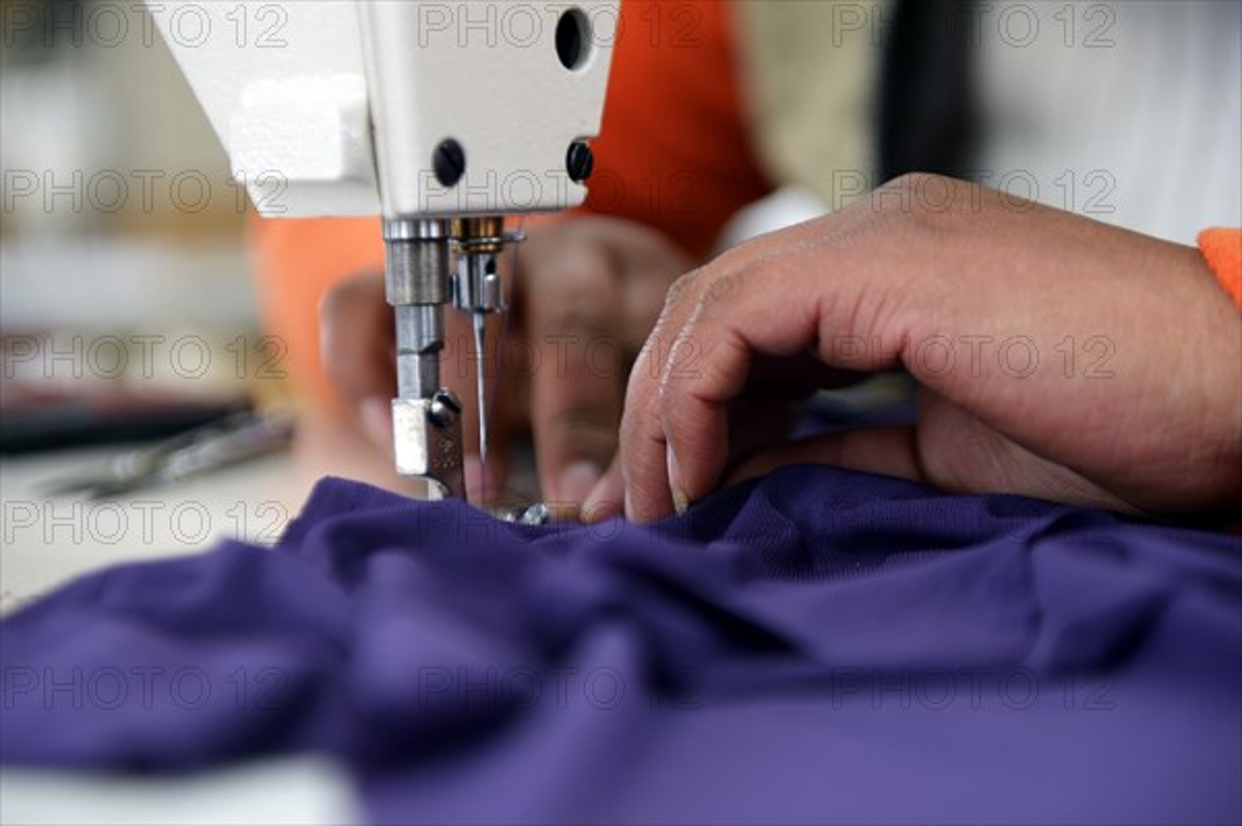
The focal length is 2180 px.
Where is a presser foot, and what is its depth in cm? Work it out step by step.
Position in the image: (431, 441)
Edges: (419, 400), (446, 497)
Size in pixels = √((446 - 419)² + (497 - 400)²) = 101 px
Actual size ≈ 1.8 cm
Depth = focal length · actual size / size in pixels = 2180 · 1.8 / 101 = 38.9 cm
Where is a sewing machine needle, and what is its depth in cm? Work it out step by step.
Position in the image: (481, 386)
Edges: (479, 313), (483, 479)
Size in pixels = √((483 - 479)² + (479 - 313)²) = 166 px
Actual size ≈ 3.0 cm
Depth = focal length · actual size / size in pixels = 2180 · 3.0 / 166 = 39.4 cm
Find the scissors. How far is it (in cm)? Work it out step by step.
Position in the image: (183, 456)
Edges: (46, 493), (290, 425)
Size in pixels = √((290 - 46)² + (493 - 425)²) = 253 px
Actual size ≈ 6.3 cm
Depth = focal length · actual size / size in pixels = 2180 · 6.3 / 253 = 54.3 cm
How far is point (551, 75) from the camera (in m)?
0.371
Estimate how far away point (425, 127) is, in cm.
35.7
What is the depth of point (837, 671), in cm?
30.9
